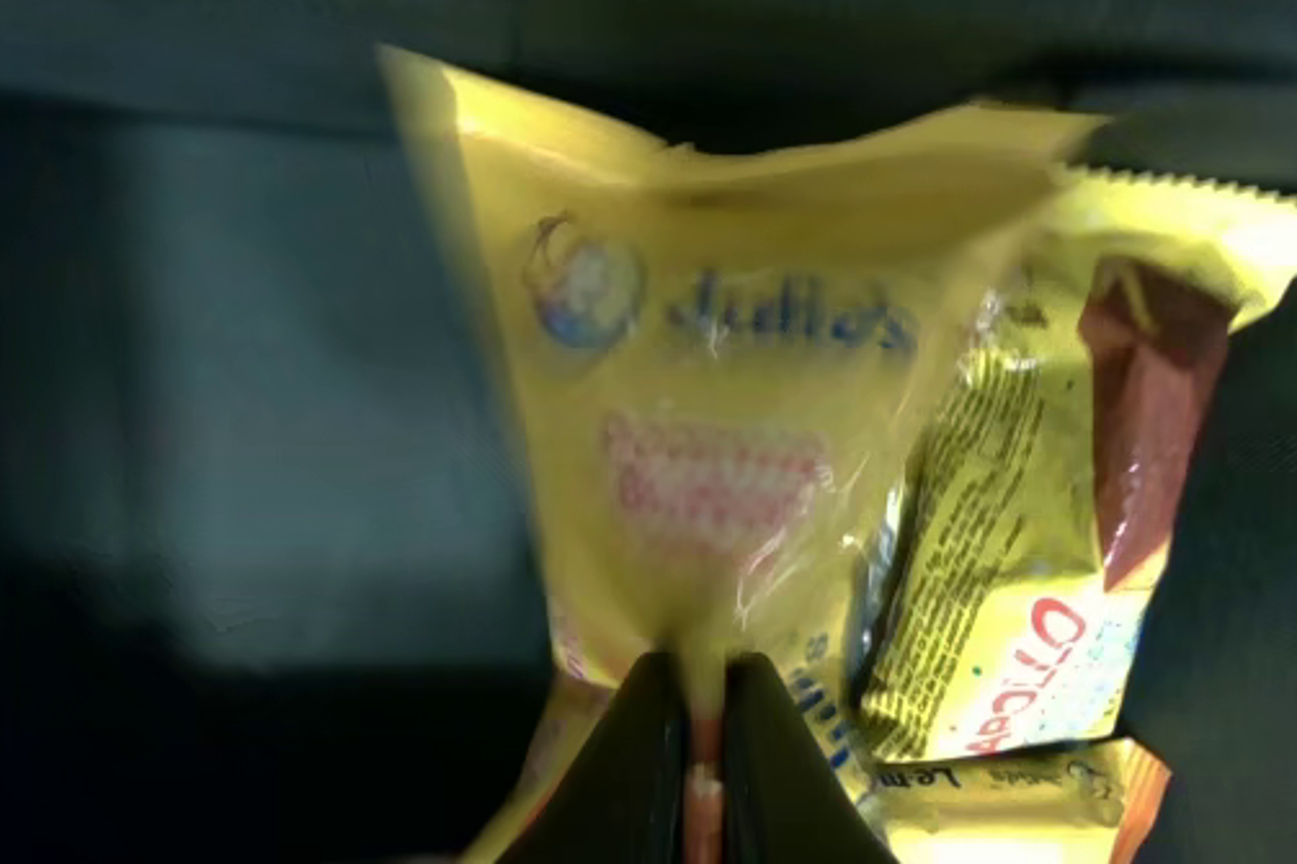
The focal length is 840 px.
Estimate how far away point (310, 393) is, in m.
0.128
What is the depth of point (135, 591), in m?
0.127
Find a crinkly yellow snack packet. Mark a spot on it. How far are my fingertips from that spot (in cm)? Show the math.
Where the fingertips would meet: at (689, 697), depth ≈ 9.5 cm
Crinkly yellow snack packet: at (1164, 259), depth ≈ 11.7 cm
Forward = object depth − fingertip depth = 11.7 − 9.5 = 2.2 cm
Right of the fingertips ≈ 6.7 cm
Down from the fingertips ≈ -5.4 cm
Distance = √(forward² + right² + down²) = √(2.2² + 6.7² + (-5.4)²) = 8.9 cm
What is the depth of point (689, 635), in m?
0.078
